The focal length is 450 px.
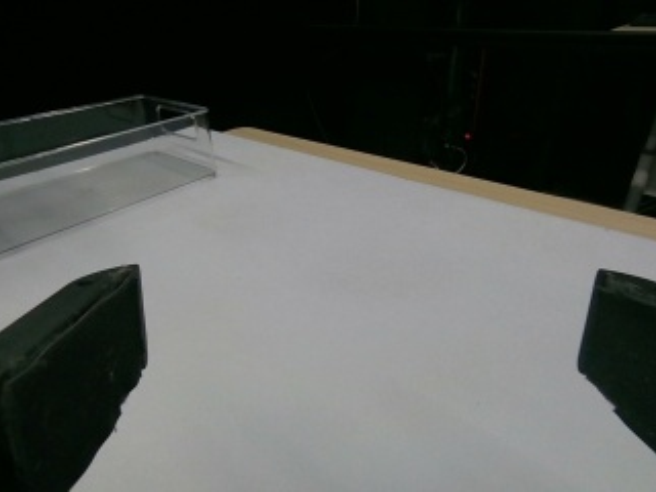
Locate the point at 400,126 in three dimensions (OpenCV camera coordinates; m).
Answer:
(0.262, -0.432, 1.612)

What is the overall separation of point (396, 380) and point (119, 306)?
19.5cm

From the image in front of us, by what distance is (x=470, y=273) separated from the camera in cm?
33.3

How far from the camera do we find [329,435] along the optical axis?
0.706 feet

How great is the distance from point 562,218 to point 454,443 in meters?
0.276

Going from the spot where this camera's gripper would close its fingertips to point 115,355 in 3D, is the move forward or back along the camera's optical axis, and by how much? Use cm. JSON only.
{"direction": "back", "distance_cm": 3.9}

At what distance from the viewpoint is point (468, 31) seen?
1125 millimetres

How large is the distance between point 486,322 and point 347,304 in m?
0.090

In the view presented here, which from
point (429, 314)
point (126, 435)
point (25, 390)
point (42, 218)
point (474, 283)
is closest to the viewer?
point (25, 390)

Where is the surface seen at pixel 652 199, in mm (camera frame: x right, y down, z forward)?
(1139, -162, 1579)

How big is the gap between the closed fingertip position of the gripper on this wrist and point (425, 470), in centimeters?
13.3

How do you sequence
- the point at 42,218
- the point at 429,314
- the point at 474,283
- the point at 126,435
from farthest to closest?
the point at 42,218
the point at 474,283
the point at 429,314
the point at 126,435

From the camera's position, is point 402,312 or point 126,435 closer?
point 126,435

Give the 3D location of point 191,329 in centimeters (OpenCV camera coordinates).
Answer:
(-8.8, 5.4, 28.6)

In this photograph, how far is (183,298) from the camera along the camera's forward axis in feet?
1.037

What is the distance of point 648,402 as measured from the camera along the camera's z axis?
0.080m

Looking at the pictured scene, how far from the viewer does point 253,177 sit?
0.521 metres

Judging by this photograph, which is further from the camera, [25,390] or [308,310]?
[308,310]

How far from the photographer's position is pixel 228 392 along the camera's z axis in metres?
0.240

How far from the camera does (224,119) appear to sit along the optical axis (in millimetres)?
1171

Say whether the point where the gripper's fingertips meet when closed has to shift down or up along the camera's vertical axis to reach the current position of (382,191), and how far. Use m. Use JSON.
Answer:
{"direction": "up", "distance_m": 0.064}

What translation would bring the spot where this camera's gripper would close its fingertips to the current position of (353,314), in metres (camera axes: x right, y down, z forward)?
(0.011, 0.039, 0.183)

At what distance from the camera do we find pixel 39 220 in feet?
1.311

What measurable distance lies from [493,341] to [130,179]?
382 millimetres

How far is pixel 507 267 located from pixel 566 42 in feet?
3.234

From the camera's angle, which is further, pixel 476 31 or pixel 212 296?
pixel 476 31

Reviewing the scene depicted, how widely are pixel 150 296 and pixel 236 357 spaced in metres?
0.097
